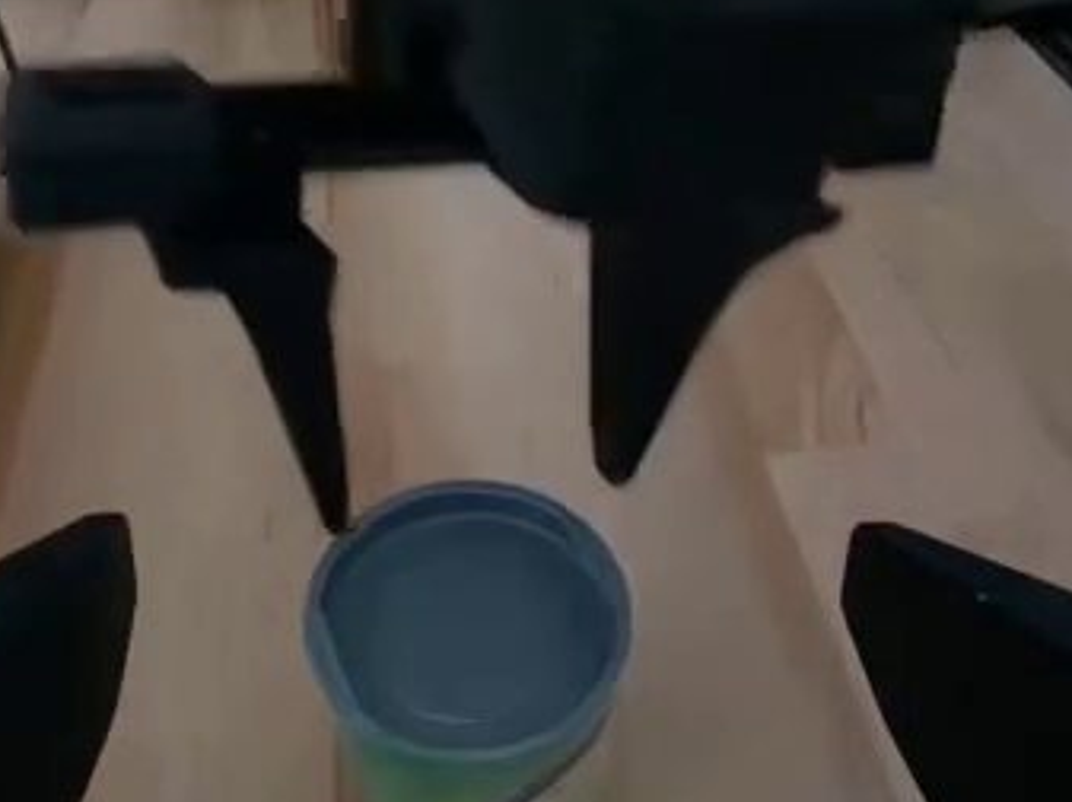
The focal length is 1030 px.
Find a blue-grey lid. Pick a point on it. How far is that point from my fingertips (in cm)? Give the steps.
Where the fingertips would meet: pixel (516, 577), depth ≈ 11.0 cm
Blue-grey lid: pixel (466, 596), depth ≈ 22.2 cm
Ahead = object depth - fingertip depth = 22.2 - 11.0 = 11.2 cm
Right of the fingertips ≈ 0.0 cm
Down from the fingertips ≈ 2.4 cm
Distance = √(ahead² + right² + down²) = √(11.2² + 0.0² + 2.4²) = 11.5 cm
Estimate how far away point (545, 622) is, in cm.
21.4
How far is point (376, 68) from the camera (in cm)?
19.1
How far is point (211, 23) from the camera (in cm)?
57.9
